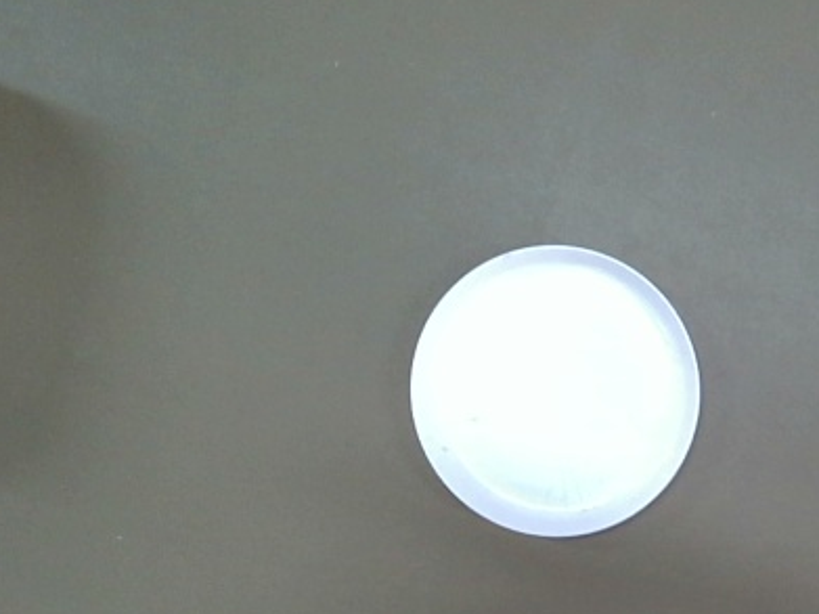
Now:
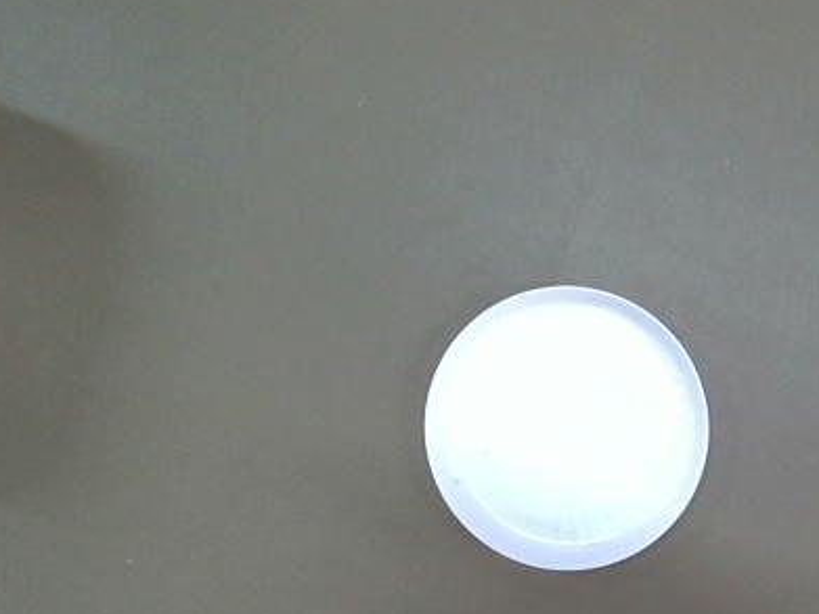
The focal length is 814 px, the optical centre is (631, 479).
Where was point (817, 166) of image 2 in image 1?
[807, 116]
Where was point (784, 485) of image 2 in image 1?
[779, 445]
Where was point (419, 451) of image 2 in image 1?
[407, 419]
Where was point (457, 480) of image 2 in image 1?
[446, 448]
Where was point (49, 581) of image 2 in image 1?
[39, 559]
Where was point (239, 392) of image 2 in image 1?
[224, 363]
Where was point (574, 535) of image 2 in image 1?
[566, 501]
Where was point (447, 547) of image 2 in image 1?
[437, 517]
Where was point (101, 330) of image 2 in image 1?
[83, 303]
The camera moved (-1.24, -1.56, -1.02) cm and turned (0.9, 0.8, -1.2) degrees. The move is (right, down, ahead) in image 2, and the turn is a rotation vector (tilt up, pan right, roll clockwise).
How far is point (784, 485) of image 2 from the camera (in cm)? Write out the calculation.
Match in image 1: (779, 445)
Lens distortion: small
Corrected for the turn = (779, 445) rotated by (-0.9, -0.8, 1.2) degrees = (768, 461)
Parallax in y = 461 - 485 = -24 px
Pixels from centre = 461 - 479 = -18 px
Depth = (focal length * move down - pixels from centre * move ahead) / parallax = (814 * (-1.56) - (-18) * (-1.02)) / (-24) = (-1269.84 - 18.36) / (-24) = -1288.2 / (-24) = 53.7 cm
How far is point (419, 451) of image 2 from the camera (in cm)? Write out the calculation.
Match in image 1: (407, 419)
Lens distortion: small
Corrected for the turn = (407, 419) rotated by (-0.9, -0.8, 1.2) degrees = (396, 427)
Parallax in y = 427 - 451 = -24 px
Pixels from centre = 427 - 479 = -52 px
Depth = (focal length * move down - pixels from centre * move ahead) / parallax = (814 * (-1.56) - (-52) * (-1.02)) / (-24) = (-1269.84 - 53.04) / (-24) = -1322.88 / (-24) = 55.1 cm
